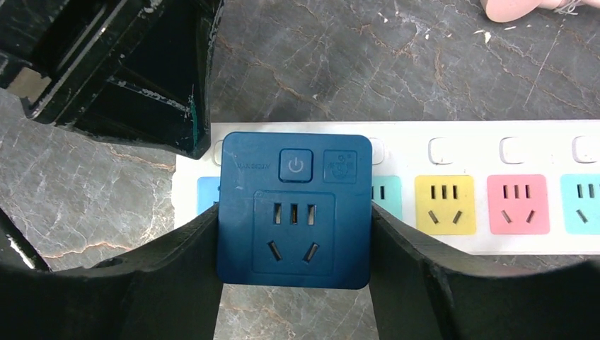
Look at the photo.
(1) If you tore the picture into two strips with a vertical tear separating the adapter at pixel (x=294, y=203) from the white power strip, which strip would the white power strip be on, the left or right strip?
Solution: right
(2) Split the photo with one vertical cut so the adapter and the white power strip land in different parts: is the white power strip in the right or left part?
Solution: right
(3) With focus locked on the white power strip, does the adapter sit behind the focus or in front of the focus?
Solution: in front of the focus
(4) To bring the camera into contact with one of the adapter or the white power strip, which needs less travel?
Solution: the adapter
